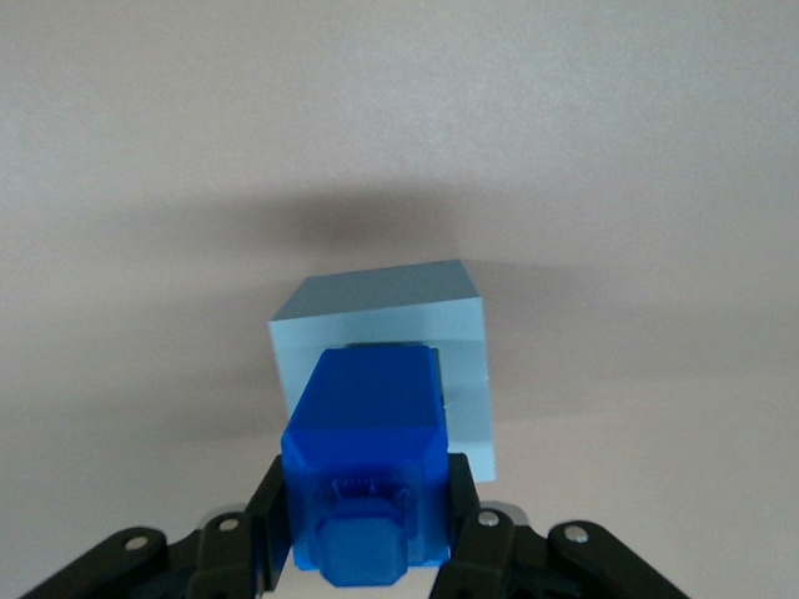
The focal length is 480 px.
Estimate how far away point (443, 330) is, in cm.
20.2
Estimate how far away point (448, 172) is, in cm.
26.1
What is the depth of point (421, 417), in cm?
14.4
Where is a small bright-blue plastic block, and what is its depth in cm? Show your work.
Pixel: (365, 437)
Edge pixels: (284, 471), (447, 461)
Size in the image = sqrt((447 - 284)**2 + (471 - 461)**2) = 163 px
True size ~ 4.6 cm
Depth = focal length * true size / size in the image = 480 * 4.6 / 163 = 13.5 cm
